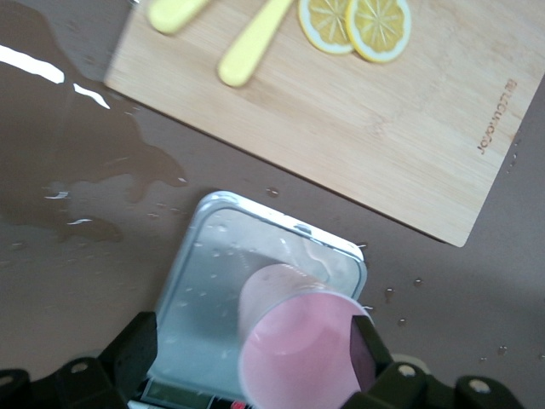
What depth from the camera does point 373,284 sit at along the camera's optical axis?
12.25 inches

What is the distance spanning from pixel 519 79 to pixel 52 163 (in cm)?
40.0

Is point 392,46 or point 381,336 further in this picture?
point 381,336

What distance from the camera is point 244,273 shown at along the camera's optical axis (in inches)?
9.63

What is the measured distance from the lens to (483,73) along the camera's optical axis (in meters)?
0.288

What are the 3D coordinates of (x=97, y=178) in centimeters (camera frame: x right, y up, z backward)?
(-13.7, 2.3, -25.3)

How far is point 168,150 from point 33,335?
18.1 centimetres

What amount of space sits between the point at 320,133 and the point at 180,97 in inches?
4.36

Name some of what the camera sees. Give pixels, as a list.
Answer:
- cup (294,342)

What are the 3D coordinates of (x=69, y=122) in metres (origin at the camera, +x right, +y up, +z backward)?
(-0.153, 0.064, -0.244)

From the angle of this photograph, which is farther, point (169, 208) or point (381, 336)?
point (381, 336)

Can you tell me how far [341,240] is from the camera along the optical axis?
270mm

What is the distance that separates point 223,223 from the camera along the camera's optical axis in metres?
0.238

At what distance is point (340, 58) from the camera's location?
259 mm

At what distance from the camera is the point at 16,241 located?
248mm

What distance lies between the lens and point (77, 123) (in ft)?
0.805

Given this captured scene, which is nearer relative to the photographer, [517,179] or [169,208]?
[169,208]

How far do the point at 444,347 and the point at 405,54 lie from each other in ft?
0.940
